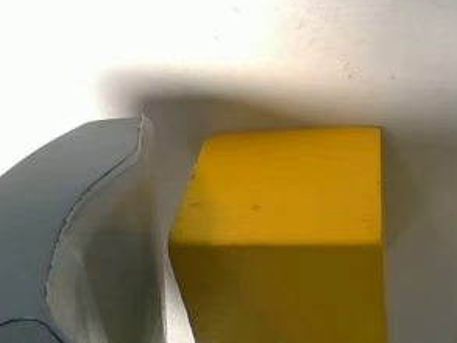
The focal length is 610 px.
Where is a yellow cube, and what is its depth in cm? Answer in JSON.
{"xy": [276, 234], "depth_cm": 11.2}
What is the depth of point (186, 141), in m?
0.153
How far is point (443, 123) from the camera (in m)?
0.130
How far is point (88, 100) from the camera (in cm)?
15.5
